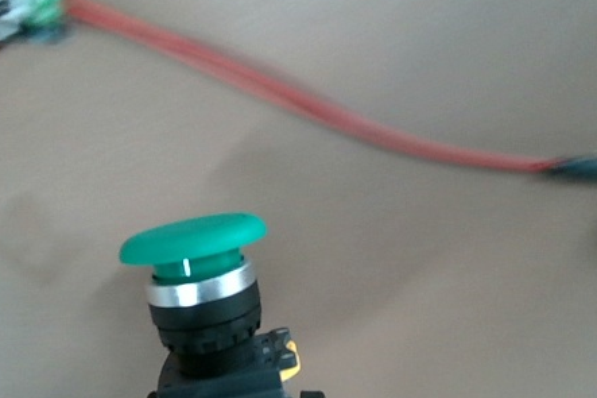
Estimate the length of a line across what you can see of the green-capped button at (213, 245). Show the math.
Physical size ~ 3.5 cm
Opposite edges: (127, 263), (261, 236)
Size in pixels = sqrt((261 - 127)**2 + (263 - 236)**2) = 137 px
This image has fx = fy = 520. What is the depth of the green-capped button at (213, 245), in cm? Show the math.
Distance = focal length * physical size / size in pixels = 520 * 3.5 / 137 = 13.3 cm
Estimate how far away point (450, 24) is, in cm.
20.1
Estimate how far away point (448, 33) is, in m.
0.20
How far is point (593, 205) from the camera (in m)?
0.22
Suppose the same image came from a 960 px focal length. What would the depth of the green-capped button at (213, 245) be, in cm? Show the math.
Distance = focal length * physical size / size in pixels = 960 * 3.5 / 137 = 24.5 cm
